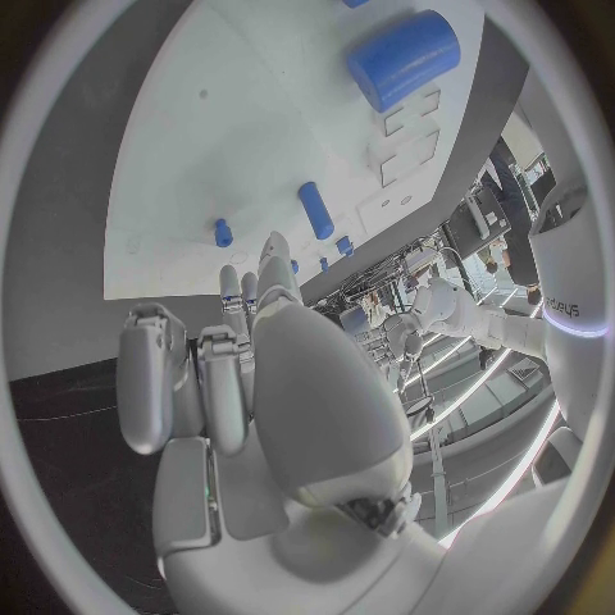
[request] I'm trying to tell which is farther from the camera, the surface at [408, 150] or the surface at [305, 256].
[reply] surface at [305, 256]
[request] I'm trying to tell which is farther from the camera, the surface at [318, 133] or the surface at [262, 235].
[reply] surface at [262, 235]
[request] I'm trying to tell which is farther from the camera, the surface at [372, 130] or the surface at [431, 300].
[reply] surface at [431, 300]
[request] I'm trying to tell which is farther from the camera, the surface at [359, 186] or the peg at [317, 209].
[reply] surface at [359, 186]
[request] Checking: how far is the surface at [359, 186] from the surface at [372, 130], in cm?
[reply] 6.6
[request] what is distance between the peg at [317, 209] and the surface at [408, 150]
I need it in cm.
[reply] 10.4
